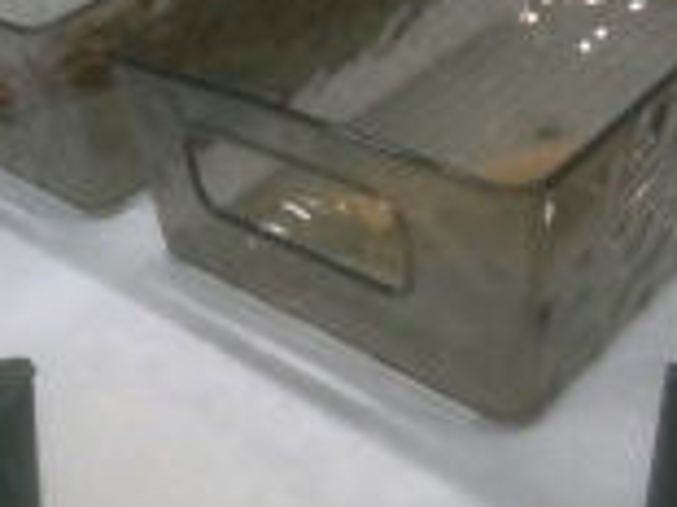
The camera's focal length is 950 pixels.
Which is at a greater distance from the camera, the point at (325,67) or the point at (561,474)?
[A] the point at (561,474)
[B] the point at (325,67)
B
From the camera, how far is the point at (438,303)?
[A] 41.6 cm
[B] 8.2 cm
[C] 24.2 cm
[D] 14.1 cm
C
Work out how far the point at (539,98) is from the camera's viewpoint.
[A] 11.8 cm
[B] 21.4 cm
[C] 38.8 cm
C
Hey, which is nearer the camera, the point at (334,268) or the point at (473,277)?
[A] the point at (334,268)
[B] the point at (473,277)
B
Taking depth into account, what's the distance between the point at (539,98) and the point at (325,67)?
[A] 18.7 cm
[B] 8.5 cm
B
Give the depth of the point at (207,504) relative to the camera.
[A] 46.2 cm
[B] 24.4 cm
B
